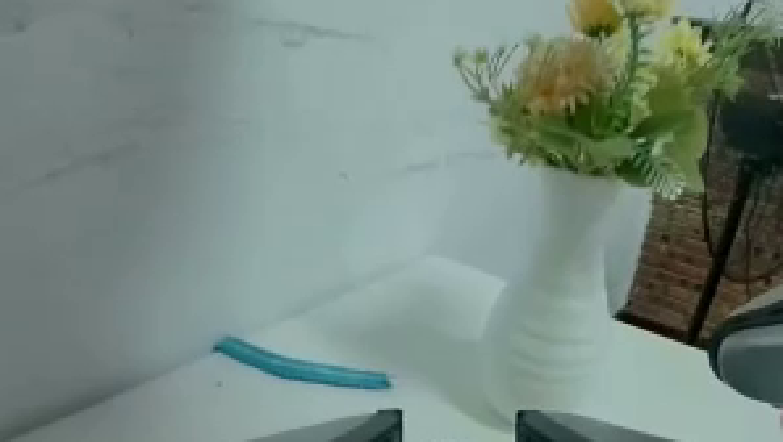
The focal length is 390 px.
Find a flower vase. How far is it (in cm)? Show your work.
Location: (545, 332)
Opposite edges: (511, 283), (611, 317)
Apparent span = sqrt((611 - 511)^2 + (317 - 283)^2) = 106 px
True span ≈ 7.5 cm
Distance from the camera = focal length * true span / apparent span = 390 * 7.5 / 106 = 27.6 cm
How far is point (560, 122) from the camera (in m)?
0.208
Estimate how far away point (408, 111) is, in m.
0.474
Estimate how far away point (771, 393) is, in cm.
11.2
